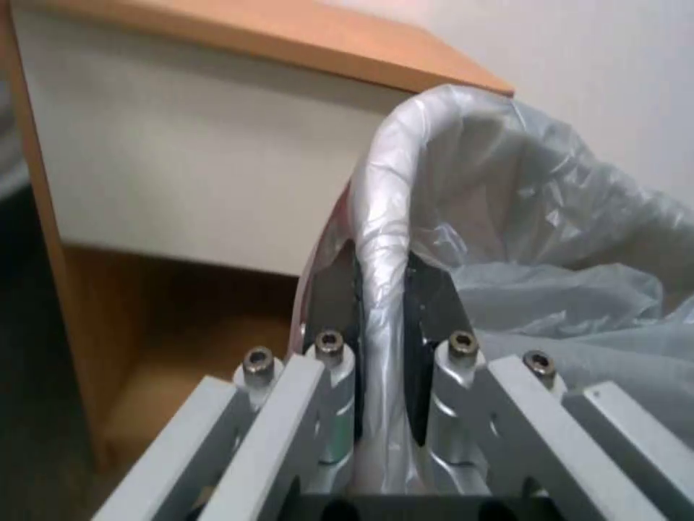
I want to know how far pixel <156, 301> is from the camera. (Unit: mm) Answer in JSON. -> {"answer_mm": 544}
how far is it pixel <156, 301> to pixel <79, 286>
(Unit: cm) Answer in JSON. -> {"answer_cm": 19.5}
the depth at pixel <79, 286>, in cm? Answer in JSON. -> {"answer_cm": 35.2}
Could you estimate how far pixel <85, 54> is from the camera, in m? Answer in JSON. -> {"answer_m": 0.252}
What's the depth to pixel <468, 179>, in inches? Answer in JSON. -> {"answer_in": 6.3}
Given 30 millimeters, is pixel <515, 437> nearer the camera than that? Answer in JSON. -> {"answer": false}
